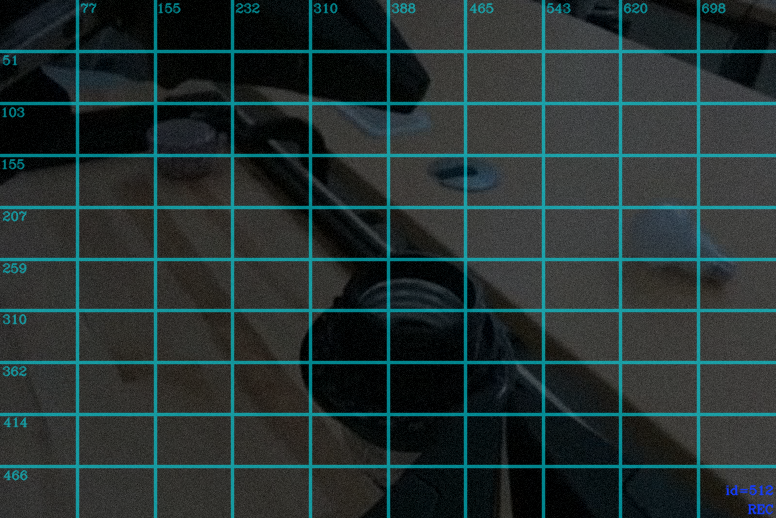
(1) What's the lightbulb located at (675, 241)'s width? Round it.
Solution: 0.05 metres
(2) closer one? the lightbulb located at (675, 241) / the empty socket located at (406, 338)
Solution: the empty socket
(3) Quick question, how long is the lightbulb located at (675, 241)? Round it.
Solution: 0.08 metres
